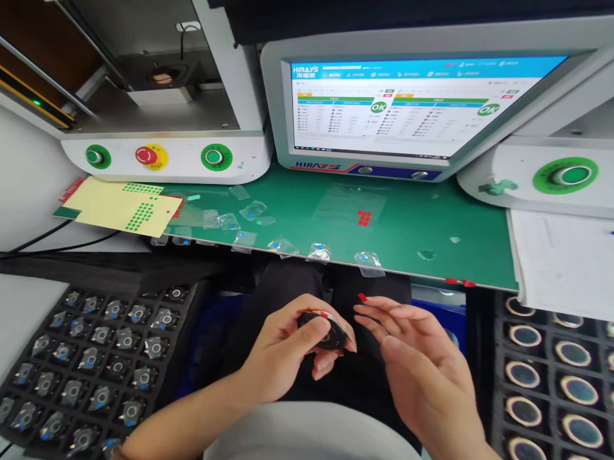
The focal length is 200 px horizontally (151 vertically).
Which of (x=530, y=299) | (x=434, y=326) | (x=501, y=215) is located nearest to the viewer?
(x=434, y=326)

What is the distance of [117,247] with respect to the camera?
0.569 meters

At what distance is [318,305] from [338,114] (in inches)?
11.38

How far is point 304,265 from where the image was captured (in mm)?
399

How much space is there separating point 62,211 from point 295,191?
19.71 inches

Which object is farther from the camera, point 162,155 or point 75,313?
point 75,313

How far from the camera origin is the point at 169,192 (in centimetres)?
37.4

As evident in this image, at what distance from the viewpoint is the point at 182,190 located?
1.237 feet

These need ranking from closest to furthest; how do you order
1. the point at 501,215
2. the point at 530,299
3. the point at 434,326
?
1. the point at 434,326
2. the point at 530,299
3. the point at 501,215

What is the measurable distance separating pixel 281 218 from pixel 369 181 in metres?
0.185

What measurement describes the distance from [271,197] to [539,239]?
40.2 centimetres

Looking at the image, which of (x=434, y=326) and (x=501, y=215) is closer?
(x=434, y=326)

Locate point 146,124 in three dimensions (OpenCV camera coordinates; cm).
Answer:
(-29.2, -25.7, 32.8)

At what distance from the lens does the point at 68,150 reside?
0.328m

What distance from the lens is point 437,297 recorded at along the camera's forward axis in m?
0.960

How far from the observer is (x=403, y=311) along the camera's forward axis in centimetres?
20.5

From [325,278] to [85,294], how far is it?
0.598 metres

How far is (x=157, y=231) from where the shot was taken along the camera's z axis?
1.106ft

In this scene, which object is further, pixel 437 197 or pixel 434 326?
pixel 437 197

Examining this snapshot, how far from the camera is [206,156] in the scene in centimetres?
32.5

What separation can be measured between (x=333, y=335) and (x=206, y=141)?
0.402m

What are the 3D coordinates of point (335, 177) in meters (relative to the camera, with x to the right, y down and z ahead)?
(0.049, -0.132, 0.400)

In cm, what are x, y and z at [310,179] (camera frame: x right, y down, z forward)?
(0.3, -12.9, 39.8)
